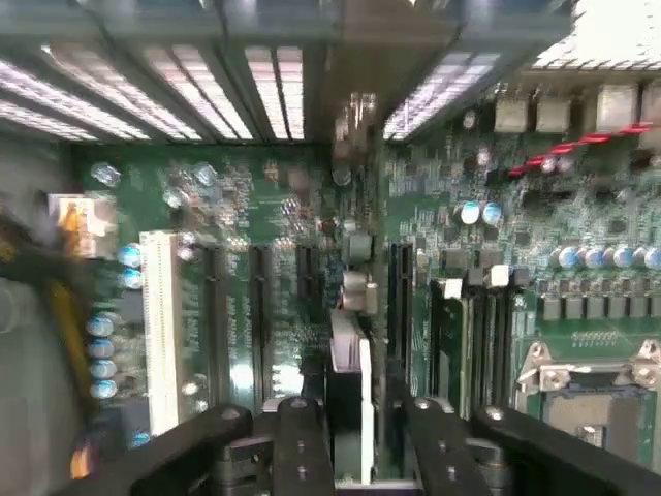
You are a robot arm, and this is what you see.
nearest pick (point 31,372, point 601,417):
point 31,372
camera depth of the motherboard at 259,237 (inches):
7.0
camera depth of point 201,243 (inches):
6.9
